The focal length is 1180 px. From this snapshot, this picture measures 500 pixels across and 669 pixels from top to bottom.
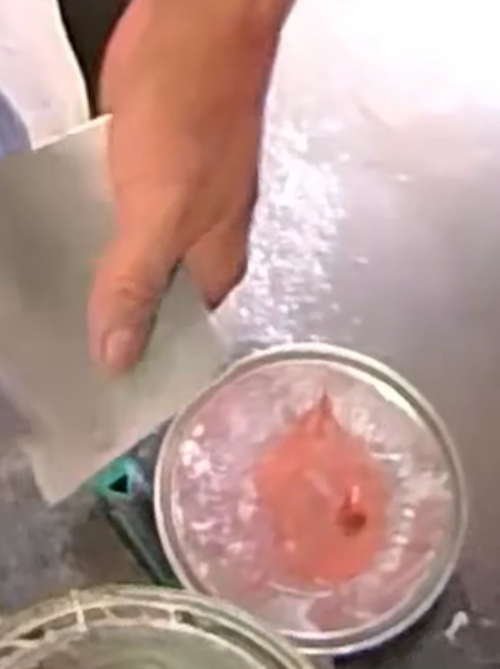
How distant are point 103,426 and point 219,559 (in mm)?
172

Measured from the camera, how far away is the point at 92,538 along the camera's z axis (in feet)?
2.035

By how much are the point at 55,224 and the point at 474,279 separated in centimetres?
75.8

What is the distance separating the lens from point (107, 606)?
0.403 metres

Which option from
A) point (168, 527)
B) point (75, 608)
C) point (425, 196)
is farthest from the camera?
point (425, 196)

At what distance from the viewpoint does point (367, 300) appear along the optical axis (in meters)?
1.107

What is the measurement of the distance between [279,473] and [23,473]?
0.133 meters

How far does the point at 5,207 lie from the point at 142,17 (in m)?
0.086

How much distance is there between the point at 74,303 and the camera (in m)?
0.429

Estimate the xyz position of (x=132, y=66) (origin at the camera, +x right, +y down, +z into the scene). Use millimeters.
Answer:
(-40, -91, 410)

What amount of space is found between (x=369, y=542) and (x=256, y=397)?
0.304 ft

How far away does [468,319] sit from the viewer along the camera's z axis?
43.93 inches

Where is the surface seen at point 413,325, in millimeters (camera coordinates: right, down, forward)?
(153, -8, 1103)

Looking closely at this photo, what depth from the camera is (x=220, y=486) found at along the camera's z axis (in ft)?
1.903

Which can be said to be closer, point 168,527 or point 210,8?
point 210,8

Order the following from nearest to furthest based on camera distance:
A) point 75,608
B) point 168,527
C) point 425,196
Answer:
1. point 75,608
2. point 168,527
3. point 425,196

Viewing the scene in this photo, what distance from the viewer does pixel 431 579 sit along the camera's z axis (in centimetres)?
57.8

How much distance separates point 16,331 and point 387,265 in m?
0.720

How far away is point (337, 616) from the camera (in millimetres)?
569

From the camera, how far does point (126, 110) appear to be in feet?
1.341

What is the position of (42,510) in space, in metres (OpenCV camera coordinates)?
(-0.108, 0.091, 0.603)

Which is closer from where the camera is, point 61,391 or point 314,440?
point 61,391

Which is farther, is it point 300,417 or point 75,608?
point 300,417
